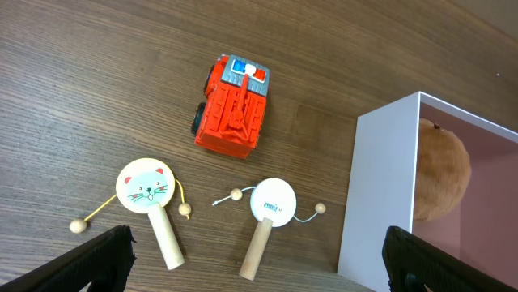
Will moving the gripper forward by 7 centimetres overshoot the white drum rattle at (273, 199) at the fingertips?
no

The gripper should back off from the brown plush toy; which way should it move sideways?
left

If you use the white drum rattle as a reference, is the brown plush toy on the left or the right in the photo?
right

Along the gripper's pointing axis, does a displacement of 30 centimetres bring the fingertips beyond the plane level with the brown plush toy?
yes

